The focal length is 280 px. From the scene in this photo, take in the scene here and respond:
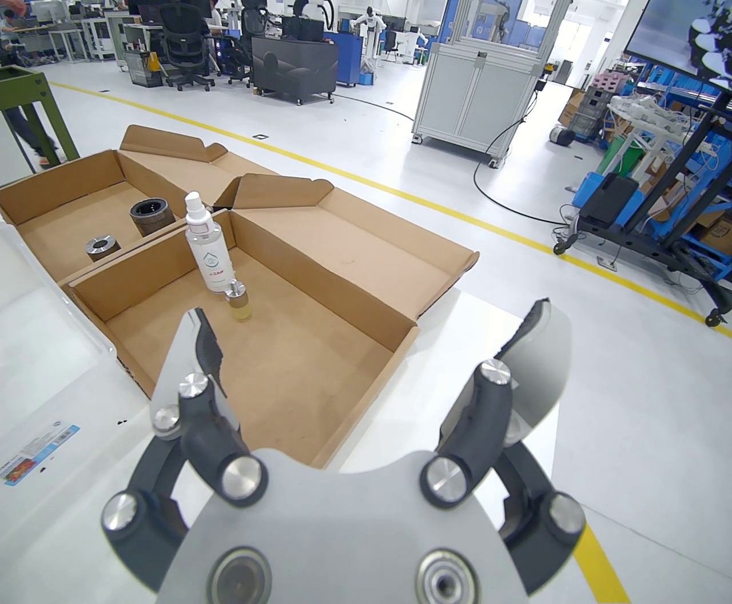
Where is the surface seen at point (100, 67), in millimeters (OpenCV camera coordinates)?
(-4201, -3686, 4002)

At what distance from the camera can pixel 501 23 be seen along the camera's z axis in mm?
2085

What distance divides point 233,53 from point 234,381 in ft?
16.632

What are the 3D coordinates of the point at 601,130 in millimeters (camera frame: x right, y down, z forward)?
(3656, -2418, 3772)

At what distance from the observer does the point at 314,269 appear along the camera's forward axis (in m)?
0.365

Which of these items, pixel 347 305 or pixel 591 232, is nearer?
pixel 347 305

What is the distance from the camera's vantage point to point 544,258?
5.407ft

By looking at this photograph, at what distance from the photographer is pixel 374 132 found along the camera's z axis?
2.908 meters

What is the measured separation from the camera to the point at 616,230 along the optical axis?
177.8 centimetres

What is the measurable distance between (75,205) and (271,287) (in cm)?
43.5

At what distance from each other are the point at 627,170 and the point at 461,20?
2.006 meters

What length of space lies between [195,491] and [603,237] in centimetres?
245.0

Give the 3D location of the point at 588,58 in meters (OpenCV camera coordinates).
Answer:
(3.865, -3.906, 4.078)

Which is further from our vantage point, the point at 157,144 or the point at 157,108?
the point at 157,108

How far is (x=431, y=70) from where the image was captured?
241.5 cm

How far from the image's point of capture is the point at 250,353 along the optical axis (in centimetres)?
33.0

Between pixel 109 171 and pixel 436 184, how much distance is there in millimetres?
2092

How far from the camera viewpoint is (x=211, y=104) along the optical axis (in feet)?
9.702

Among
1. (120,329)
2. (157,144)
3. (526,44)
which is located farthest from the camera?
(526,44)

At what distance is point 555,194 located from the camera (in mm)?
2331

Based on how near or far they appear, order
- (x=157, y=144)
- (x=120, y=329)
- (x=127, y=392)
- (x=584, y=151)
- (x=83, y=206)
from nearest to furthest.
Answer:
(x=127, y=392)
(x=120, y=329)
(x=83, y=206)
(x=157, y=144)
(x=584, y=151)

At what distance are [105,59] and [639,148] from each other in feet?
25.200

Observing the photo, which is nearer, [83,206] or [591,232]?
[83,206]
